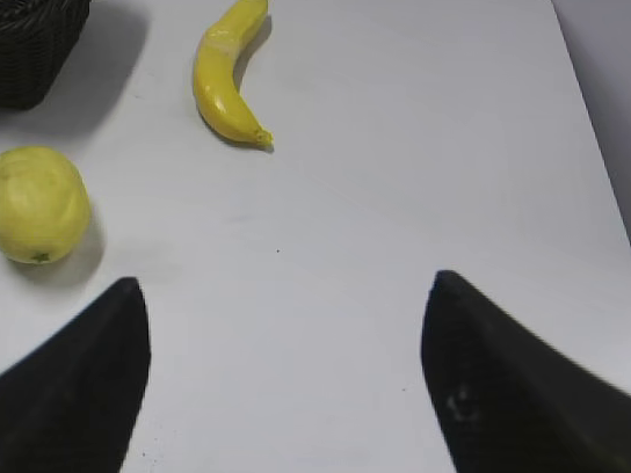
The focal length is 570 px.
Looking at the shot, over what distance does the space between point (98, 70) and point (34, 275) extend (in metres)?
0.22

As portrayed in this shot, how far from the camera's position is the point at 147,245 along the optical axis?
405 mm

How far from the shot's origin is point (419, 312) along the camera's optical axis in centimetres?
39.5

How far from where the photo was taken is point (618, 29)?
589 mm

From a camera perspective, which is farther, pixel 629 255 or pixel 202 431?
pixel 629 255

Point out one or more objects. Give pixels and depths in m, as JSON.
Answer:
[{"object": "plump yellow lemon-like fruit", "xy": [35, 203], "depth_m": 0.346}]

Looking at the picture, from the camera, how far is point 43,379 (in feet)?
0.26

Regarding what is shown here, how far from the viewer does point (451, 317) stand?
0.10 meters

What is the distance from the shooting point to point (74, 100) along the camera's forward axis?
0.48m

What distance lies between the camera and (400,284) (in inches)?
16.02

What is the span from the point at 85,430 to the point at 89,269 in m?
0.33

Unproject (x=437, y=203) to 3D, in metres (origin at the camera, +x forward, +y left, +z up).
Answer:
(0.456, -0.097, 0.027)

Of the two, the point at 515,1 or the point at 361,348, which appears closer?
the point at 361,348

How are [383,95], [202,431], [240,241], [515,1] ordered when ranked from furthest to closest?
[515,1]
[383,95]
[240,241]
[202,431]

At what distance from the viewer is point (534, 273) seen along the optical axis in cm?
42.5

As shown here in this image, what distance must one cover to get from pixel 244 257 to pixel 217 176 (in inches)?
3.18

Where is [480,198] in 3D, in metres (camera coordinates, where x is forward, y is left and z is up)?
(0.464, -0.133, 0.031)
